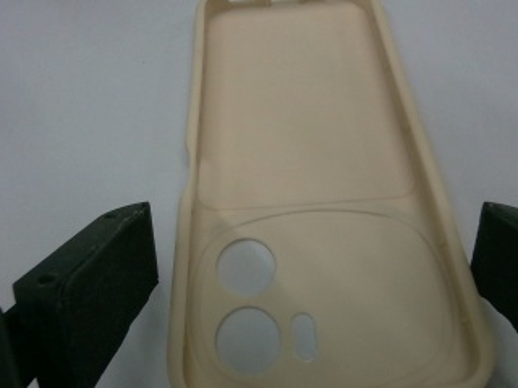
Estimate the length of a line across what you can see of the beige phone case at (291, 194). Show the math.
Actual span ≈ 8.0 cm
Edge pixels: (182, 194), (444, 194)
Span in pixels = 444 - 182 = 262 px
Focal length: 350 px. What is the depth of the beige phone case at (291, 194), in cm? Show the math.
Distance from the camera = focal length × actual span / span in pixels = 350 × 8.0 / 262 = 10.7 cm
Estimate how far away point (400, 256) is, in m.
0.094
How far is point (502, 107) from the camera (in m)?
0.135
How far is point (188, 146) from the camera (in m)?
0.131
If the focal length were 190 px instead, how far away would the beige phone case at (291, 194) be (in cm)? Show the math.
Distance from the camera = focal length × actual span / span in pixels = 190 × 8.0 / 262 = 5.8 cm
